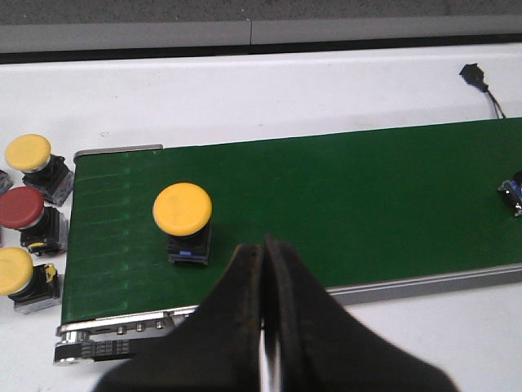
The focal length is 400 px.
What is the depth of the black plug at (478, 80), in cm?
52.5
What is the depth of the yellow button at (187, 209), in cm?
27.1
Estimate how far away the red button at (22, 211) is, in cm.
35.1
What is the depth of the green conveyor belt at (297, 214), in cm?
35.1
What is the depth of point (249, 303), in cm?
7.9
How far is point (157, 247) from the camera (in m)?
0.329
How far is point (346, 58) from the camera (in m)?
0.549
